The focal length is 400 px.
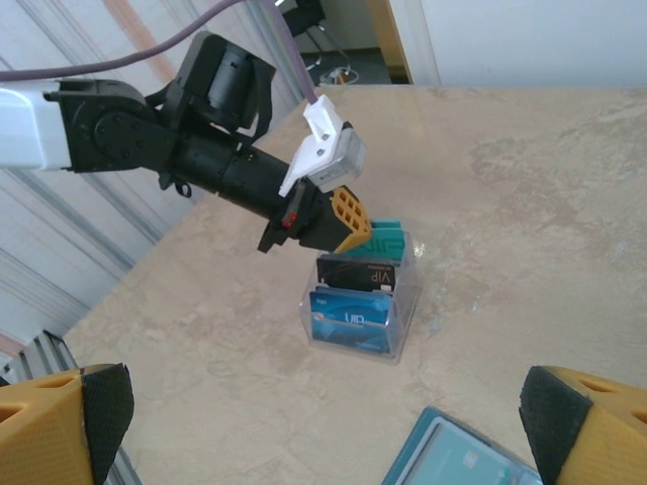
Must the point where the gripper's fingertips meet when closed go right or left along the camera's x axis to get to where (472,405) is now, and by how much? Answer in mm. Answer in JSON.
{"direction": "right", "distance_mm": 127}

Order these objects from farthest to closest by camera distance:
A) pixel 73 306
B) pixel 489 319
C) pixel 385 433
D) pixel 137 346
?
pixel 73 306 → pixel 137 346 → pixel 489 319 → pixel 385 433

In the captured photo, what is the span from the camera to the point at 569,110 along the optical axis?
0.52 meters

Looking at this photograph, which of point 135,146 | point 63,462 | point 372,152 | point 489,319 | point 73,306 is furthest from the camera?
point 73,306

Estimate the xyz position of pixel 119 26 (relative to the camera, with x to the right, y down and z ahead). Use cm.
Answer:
(-33.6, -35.6, 65.8)

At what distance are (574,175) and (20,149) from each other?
52.3 centimetres

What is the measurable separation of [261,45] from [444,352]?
72.8 cm

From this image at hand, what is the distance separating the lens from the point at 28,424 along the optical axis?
0.07 meters

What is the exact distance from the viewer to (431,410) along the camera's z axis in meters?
0.34

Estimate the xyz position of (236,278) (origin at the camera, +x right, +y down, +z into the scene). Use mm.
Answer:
(-123, 55, 577)

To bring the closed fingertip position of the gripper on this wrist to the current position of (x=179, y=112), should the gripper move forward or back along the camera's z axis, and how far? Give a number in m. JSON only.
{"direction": "forward", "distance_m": 0.219}

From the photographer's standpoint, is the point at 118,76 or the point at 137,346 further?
the point at 118,76

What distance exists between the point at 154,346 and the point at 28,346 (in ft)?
1.03

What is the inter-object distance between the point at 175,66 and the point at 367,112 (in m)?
0.37

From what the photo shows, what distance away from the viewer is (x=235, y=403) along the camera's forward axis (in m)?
0.44

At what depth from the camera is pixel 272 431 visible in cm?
39.6

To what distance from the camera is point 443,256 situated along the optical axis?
44.9cm

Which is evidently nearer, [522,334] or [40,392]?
[40,392]

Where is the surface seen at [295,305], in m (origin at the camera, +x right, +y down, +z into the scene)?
(-0.031, 0.081, 0.494)

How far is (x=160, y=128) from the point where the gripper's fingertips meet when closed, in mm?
274

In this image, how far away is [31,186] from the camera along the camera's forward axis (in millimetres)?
640

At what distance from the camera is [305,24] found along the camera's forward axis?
8.700ft

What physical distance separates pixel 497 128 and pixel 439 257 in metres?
0.23

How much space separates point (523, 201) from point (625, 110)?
179mm

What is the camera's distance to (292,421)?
394 millimetres

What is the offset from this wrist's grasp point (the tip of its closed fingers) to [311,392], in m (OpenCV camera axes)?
(-0.010, 0.122, 0.312)

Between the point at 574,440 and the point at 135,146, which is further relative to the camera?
the point at 135,146
